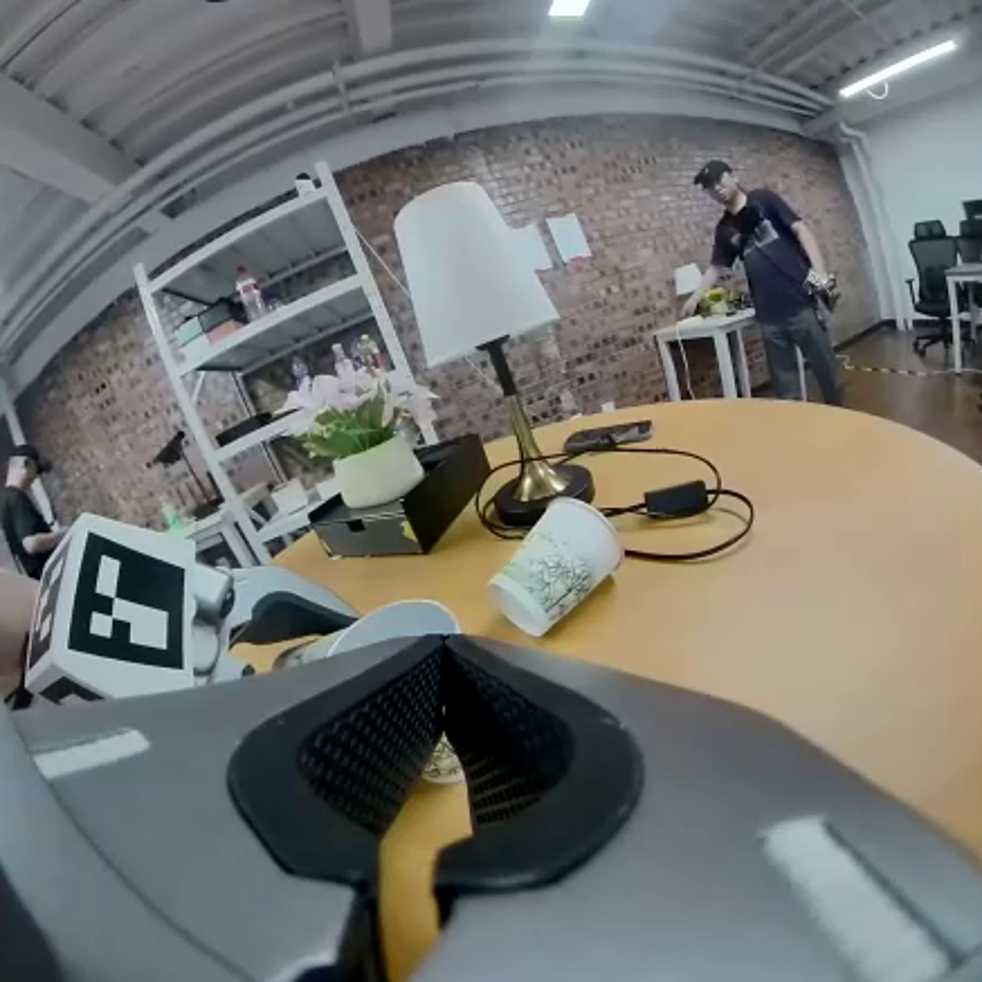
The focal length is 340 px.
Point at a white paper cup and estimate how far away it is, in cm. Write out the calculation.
Location: (571, 549)
Endpoints: (524, 543), (589, 593)
Apparent span = √((589 - 524)² + (593 - 543)²) = 82 px
Real span ≈ 5.8 cm
Distance from the camera = focal length × real span / apparent span = 340 × 5.8 / 82 = 24.0 cm
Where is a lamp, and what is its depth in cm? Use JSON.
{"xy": [477, 293], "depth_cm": 29.7}
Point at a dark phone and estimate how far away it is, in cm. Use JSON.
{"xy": [628, 432], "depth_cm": 50.5}
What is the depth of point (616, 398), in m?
2.030
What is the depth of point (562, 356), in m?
1.938
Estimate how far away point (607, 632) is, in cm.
20.8
